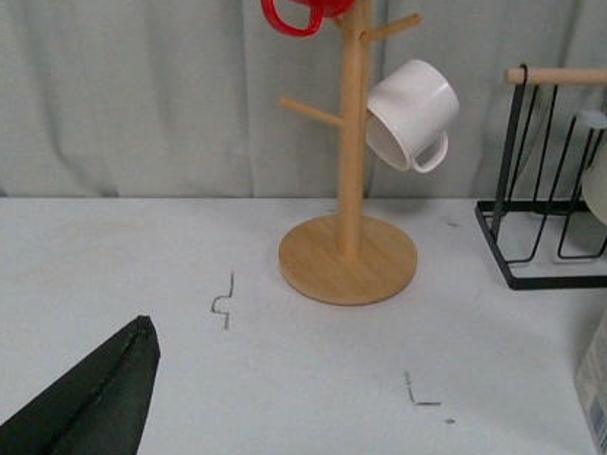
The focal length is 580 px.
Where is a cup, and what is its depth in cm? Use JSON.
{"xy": [413, 104], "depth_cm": 46.2}
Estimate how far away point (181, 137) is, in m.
0.569
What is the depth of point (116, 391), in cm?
8.3
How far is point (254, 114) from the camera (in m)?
0.548
